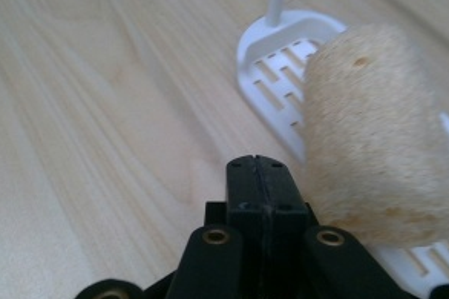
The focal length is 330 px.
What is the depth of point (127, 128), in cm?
16.6
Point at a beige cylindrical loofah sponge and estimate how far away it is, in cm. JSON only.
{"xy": [383, 184], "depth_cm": 10.6}
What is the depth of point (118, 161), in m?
0.157
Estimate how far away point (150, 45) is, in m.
0.192
